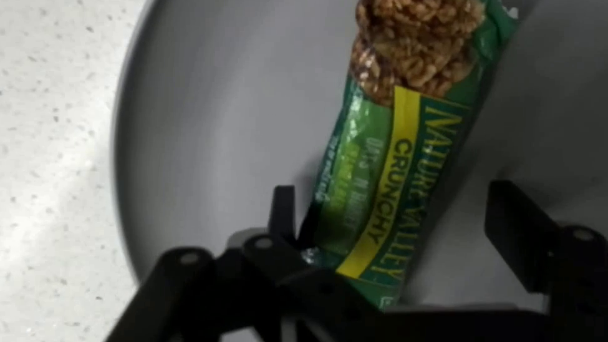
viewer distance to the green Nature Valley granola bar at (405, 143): 139 millimetres.
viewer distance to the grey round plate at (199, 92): 166 millimetres.
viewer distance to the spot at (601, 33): 149 millimetres.
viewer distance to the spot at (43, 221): 195 millimetres.
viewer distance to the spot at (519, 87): 157 millimetres.
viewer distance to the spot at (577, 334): 78 millimetres.
